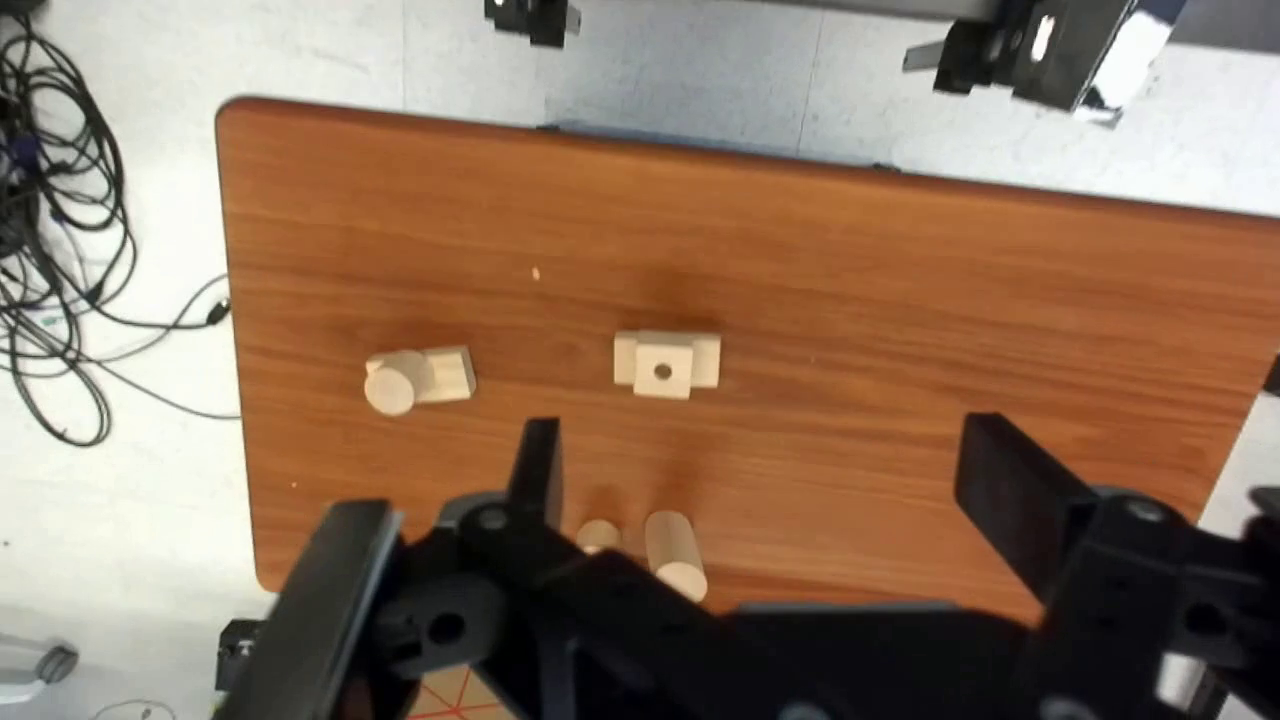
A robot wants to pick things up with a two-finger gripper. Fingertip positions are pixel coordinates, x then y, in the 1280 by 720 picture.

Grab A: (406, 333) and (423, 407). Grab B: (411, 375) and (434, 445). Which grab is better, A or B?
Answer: A

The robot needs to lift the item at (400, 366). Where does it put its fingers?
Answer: [[414, 332], [427, 410]]

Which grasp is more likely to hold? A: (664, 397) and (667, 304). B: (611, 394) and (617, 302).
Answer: A

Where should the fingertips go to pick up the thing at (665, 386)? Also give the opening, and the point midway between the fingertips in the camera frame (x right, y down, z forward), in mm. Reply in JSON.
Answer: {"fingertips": [[655, 298], [667, 400]], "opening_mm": 63, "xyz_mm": [12, -7, 424]}

